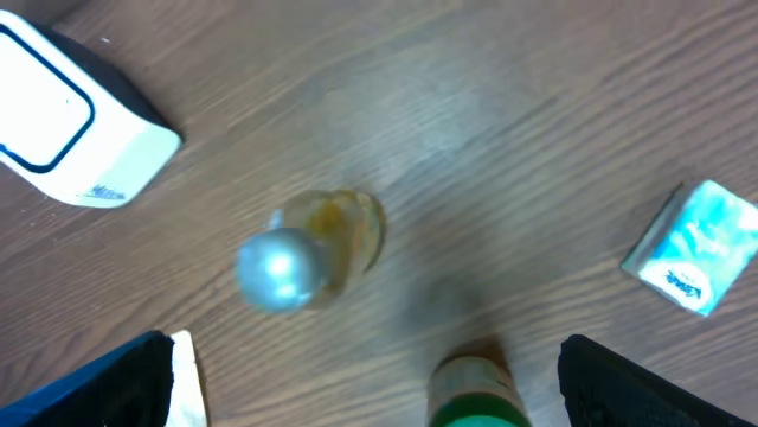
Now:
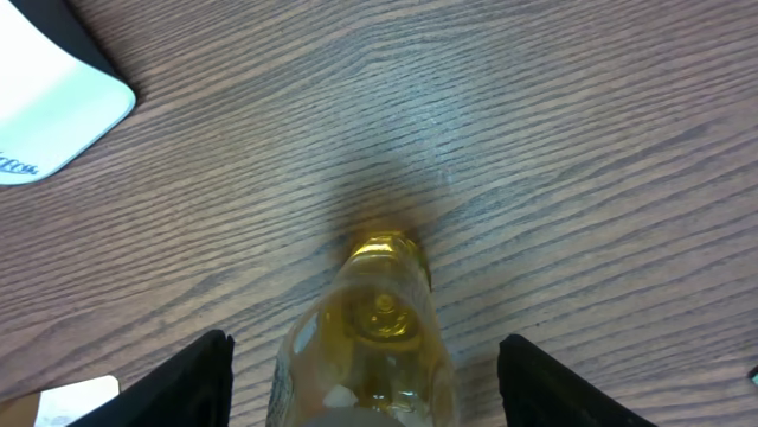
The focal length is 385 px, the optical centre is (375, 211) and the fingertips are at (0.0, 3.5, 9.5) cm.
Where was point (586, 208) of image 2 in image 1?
[486, 164]
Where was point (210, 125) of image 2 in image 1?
[230, 149]
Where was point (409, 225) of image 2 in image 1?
[369, 195]
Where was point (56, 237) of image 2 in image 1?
[141, 240]
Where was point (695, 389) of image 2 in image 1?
[585, 281]
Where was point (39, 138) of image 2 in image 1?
[126, 173]
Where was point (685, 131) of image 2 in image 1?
[543, 101]
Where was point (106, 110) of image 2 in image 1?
[163, 150]
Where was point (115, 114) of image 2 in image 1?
[169, 153]
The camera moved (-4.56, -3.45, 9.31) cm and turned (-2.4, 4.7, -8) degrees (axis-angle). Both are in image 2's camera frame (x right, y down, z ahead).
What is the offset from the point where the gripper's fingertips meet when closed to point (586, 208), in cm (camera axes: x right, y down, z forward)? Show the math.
Same point in image 1: (486, 164)
Lens distortion: small
Without the rotation = (486, 164) rotated by (2.4, -4.7, 8) degrees = (460, 162)
Shift in x = 460 - 586 = -126 px
Pixels from centre = 460 - 375 = 85 px
Depth = (focal length * move right - pixels from centre * move ahead) / shift = (385 * (-4.56) - 85 * 9.31) / (-126) = (-1755.6 - 791.35) / (-126) = -2546.95 / (-126) = 20.2 cm
Right of the camera = (x - centre x) * depth / focal length = (586 - 375) * 20.2 / 385 = 11.1 cm
Down from the camera = (y - centre y) * depth / focal length = (208 - 211) * 20.2 / 385 = -0.2 cm
From the fingertips = (right, down, depth) - fingertips = (11.1, -0.2, 20.2) - (0.0, 3.5, 9.5) = (11.1, -3.7, 10.7) cm
Would the fingertips close on that exact spot? no
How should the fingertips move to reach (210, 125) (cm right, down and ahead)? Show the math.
Same point in image 1: (230, 149)
Lens distortion: small
Without the rotation = (230, 149) rotated by (2.4, -4.7, 8) degrees = (203, 107)
Shift in y = 107 - 125 = -18 px
Pixels from centre = 107 - 211 = -104 px
Depth = (focal length * move down - pixels from centre * move ahead) / shift = (385 * (-3.45) - (-104) * 9.31) / (-18) = (-1328.25 - (-968.24)) / (-18) = -360.01 / (-18) = 20.0 cm
Right of the camera = (x - centre x) * depth / focal length = (210 - 375) * 20.0 / 385 = -8.6 cm
Down from the camera = (y - centre y) * depth / focal length = (125 - 211) * 20.0 / 385 = -4.5 cm
From the fingertips = (right, down, depth) - fingertips = (-8.6, -4.5, 20.0) - (0.0, 3.5, 9.5) = (-8.6, -8.0, 10.5) cm
Would the fingertips close on that exact spot? no
